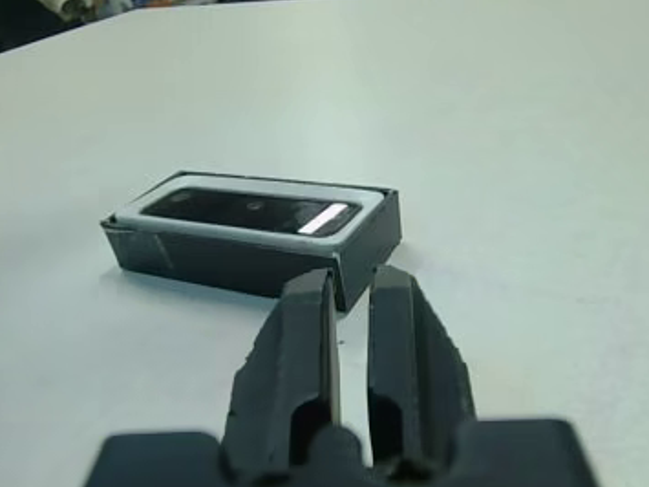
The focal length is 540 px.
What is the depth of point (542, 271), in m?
0.18
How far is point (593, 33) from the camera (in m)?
0.41
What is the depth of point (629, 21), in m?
0.42
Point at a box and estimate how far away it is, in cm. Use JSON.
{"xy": [253, 229], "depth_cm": 19.0}
